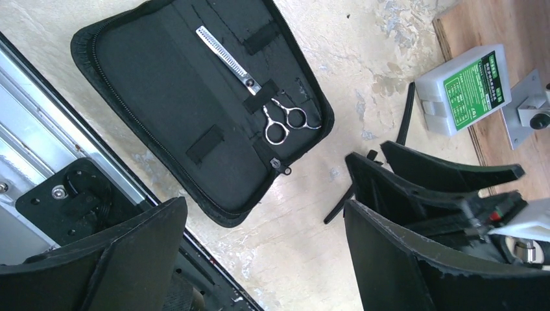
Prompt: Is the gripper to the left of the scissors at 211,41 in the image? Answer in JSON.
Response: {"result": false}

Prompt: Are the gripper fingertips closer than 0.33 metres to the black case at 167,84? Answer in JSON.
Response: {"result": true}

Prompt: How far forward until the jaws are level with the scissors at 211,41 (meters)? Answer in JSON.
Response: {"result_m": 0.186}

